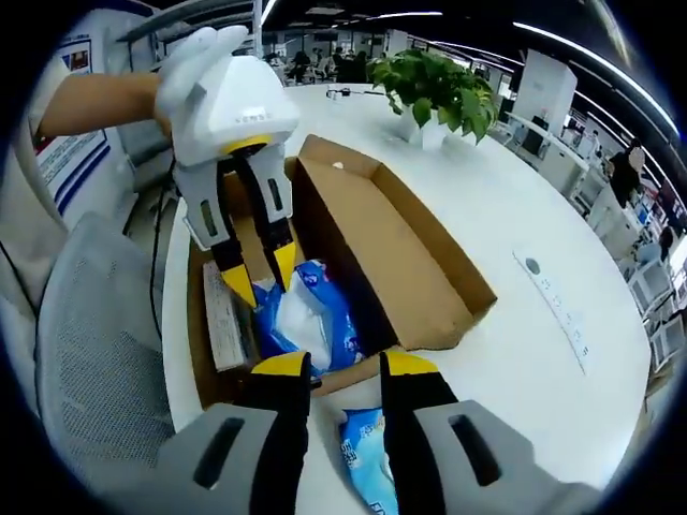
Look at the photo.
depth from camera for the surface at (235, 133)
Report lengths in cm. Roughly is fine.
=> 8
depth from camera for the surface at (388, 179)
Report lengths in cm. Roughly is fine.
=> 37
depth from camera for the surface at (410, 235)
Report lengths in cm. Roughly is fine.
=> 31
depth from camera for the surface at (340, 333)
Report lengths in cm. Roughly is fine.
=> 19
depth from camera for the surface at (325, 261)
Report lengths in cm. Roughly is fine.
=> 25
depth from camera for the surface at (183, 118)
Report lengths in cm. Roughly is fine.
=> 8
